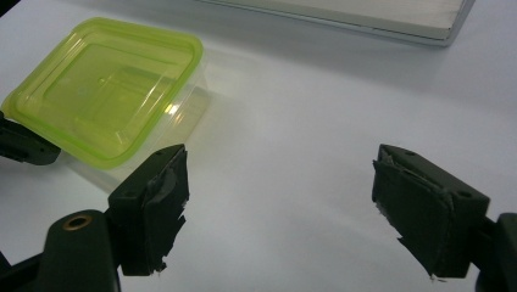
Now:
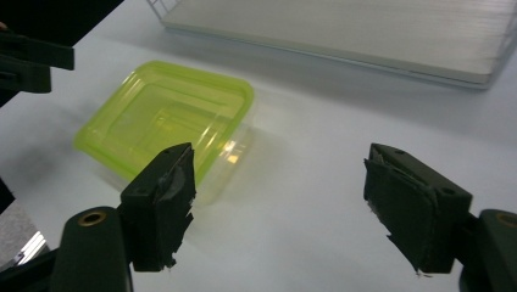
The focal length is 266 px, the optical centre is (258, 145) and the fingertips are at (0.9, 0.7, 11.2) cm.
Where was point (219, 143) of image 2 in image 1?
[162, 104]
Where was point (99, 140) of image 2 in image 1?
[35, 108]
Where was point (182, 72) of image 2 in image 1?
[126, 29]
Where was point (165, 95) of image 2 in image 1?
[108, 56]
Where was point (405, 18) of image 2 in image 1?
out of view
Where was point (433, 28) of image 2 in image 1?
out of view
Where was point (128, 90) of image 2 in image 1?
[67, 51]
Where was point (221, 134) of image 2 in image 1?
[165, 95]
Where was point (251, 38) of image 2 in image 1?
out of view
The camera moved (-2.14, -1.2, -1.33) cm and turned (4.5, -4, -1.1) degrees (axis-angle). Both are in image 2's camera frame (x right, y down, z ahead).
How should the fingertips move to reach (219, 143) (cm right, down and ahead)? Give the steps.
Same point in image 1: (162, 104)
Lens distortion: small
Corrected for the turn = (162, 104) rotated by (-4.5, 4, 1.1) degrees = (184, 124)
Shift in x = 184 − 219 = -35 px
Pixels from centre = 184 − 258 = -74 px
Depth = (focal length × move right − pixels from centre × move ahead) ÷ shift = (266 × (-2.14) − (-74) × (-1.33)) ÷ (-35) = (-569.24 − 98.42) ÷ (-35) = -667.66 ÷ (-35) = 19.1 cm
Right of the camera = (x − centre x) × depth ÷ focal length = (219 − 258) × 19.1 ÷ 266 = -2.8 cm
Down from the camera = (y − centre y) × depth ÷ focal length = (143 − 145) × 19.1 ÷ 266 = -0.1 cm
Offset = (right, down, depth) − fingertips = (-2.8, -0.1, 19.1) − (0.9, 0.7, 11.2) = (-3.7, -0.8, 7.9) cm
Between the fingers? no
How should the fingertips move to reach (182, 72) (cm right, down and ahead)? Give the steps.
Same point in image 1: (126, 29)
Lens distortion: small
Corrected for the turn = (126, 29) rotated by (-4.5, 4, 1.1) degrees = (154, 54)
Shift in x = 154 − 182 = -28 px
Pixels from centre = 154 − 258 = -104 px
Depth = (focal length × move right − pixels from centre × move ahead) ÷ shift = (266 × (-2.14) − (-104) × (-1.33)) ÷ (-28) = (-569.24 − 138.32) ÷ (-28) = -707.56 ÷ (-28) = 25.3 cm
Right of the camera = (x − centre x) × depth ÷ focal length = (182 − 258) × 25.3 ÷ 266 = -7.2 cm
Down from the camera = (y − centre y) × depth ÷ focal length = (72 − 145) × 25.3 ÷ 266 = -6.9 cm
Offset = (right, down, depth) − fingertips = (-7.2, -6.9, 25.3) − (0.9, 0.7, 11.2) = (-8.1, -7.6, 14.1) cm
Between the fingers? no
